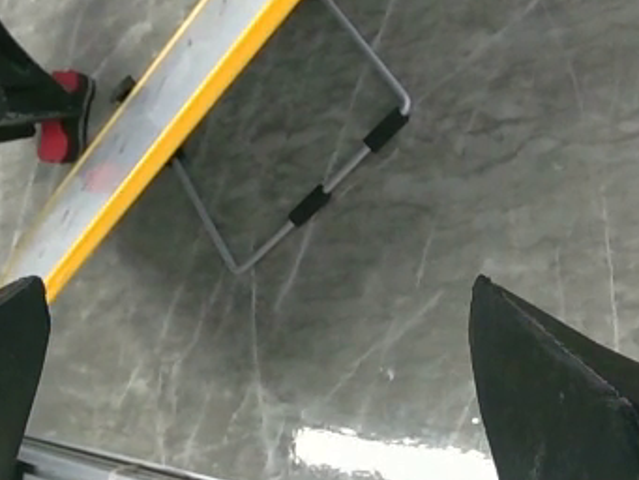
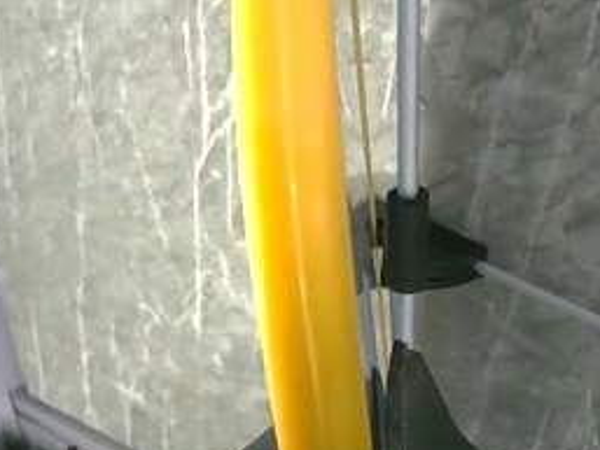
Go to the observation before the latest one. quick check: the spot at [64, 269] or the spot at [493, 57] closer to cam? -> The spot at [64, 269].
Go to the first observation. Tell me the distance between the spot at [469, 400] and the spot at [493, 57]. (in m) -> 0.173 m.
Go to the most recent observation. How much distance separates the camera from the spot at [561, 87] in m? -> 0.304 m.
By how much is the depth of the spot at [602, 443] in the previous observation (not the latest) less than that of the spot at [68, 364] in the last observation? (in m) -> 0.637 m.
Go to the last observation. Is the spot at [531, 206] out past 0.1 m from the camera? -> Yes.
